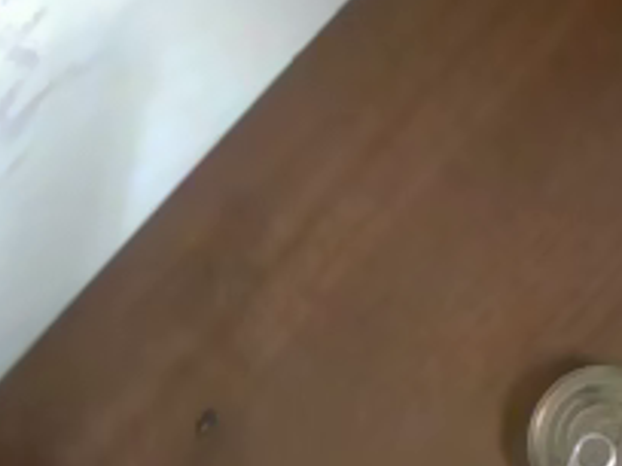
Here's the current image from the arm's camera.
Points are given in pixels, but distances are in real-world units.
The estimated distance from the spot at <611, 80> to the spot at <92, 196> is 34 cm.
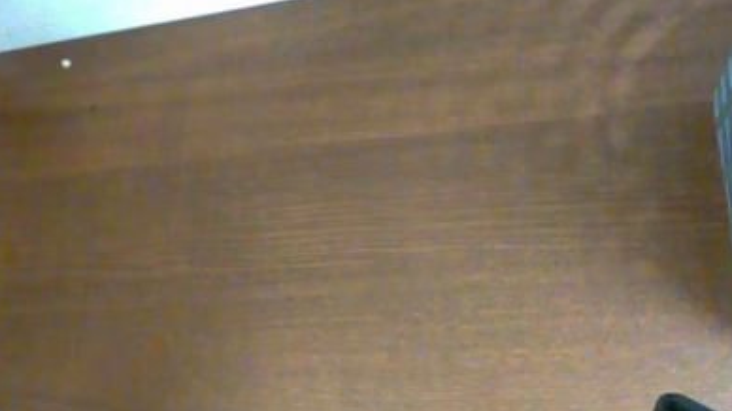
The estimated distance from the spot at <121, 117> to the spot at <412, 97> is 29 cm.
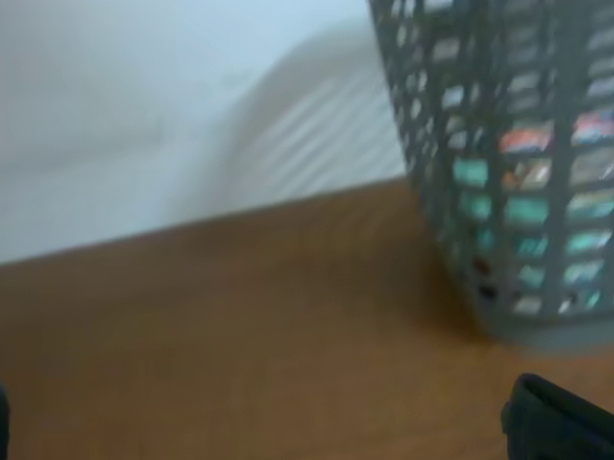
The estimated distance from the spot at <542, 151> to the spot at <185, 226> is 49 cm.
